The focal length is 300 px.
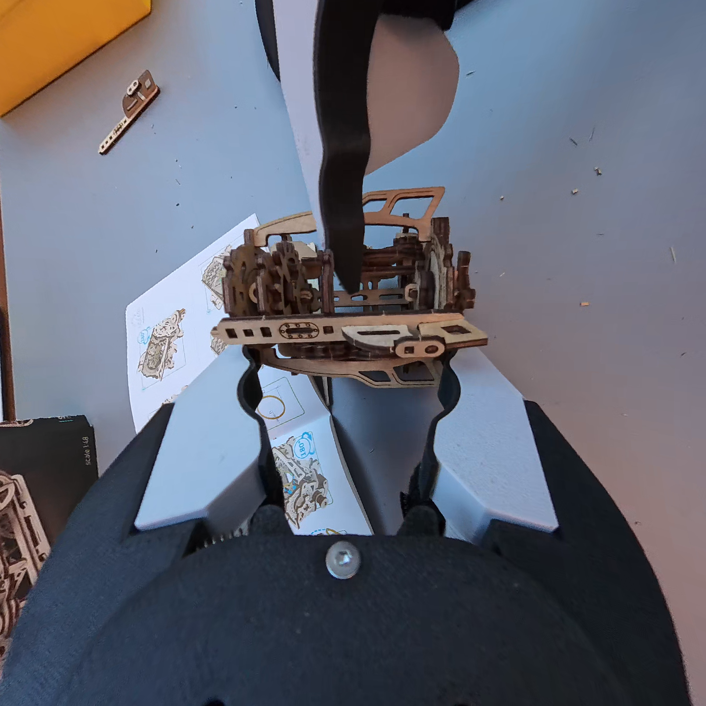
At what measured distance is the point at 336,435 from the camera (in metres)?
0.18

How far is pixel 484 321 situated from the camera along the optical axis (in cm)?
15.5

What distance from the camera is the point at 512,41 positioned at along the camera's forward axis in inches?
6.39

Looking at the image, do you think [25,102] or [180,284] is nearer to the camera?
[180,284]

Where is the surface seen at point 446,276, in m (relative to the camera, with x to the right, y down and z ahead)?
(0.031, -0.026, 0.100)

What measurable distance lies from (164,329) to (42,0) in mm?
318

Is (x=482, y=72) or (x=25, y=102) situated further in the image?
(x=25, y=102)

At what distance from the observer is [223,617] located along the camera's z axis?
0.04 m

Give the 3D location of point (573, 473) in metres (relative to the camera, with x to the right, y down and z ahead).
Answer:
(0.050, 0.027, 0.068)

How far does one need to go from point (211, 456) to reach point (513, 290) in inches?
5.97

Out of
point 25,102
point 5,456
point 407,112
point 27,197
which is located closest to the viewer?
point 407,112

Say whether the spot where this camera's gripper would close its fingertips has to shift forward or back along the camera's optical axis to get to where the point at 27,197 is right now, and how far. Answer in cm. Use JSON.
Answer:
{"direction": "forward", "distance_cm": 17.2}

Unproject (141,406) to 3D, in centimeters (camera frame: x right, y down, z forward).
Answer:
(-15.3, 3.9, 21.5)

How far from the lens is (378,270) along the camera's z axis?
4.92 inches

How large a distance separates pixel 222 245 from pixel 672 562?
298 millimetres

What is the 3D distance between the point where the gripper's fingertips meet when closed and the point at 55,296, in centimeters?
32.2

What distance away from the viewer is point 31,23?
273 millimetres

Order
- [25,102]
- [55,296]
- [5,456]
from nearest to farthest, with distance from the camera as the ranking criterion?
[5,456]
[55,296]
[25,102]

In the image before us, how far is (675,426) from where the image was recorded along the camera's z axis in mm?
124

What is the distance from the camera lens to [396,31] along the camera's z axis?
0.258 ft

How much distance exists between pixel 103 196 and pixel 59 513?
271mm

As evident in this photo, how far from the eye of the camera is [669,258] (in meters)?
0.13

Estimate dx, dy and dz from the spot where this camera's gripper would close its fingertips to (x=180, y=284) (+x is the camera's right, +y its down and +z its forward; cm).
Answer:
(-13.3, -3.9, 7.7)

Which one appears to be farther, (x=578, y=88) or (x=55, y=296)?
(x=55, y=296)

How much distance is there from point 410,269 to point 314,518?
142 mm

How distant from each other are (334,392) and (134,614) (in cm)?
13.8

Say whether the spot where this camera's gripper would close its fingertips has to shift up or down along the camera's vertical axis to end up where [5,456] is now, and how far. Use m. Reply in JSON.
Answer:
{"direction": "down", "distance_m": 0.083}
